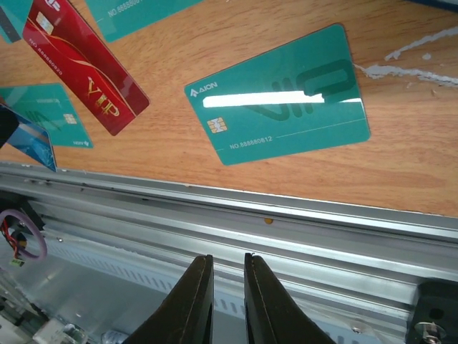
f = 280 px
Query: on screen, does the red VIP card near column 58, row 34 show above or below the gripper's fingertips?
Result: above
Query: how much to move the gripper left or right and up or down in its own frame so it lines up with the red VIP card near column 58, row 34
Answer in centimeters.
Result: 10.5 cm to the left; 7.3 cm up
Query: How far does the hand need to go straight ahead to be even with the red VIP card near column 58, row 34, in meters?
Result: approx. 0.117 m
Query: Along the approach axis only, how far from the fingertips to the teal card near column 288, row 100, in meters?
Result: approx. 0.065 m
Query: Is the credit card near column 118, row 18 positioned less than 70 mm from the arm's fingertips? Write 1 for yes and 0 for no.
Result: 0
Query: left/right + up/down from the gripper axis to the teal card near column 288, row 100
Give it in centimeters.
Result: 2.8 cm to the right; 4.3 cm up
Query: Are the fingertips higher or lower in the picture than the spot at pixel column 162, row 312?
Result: higher
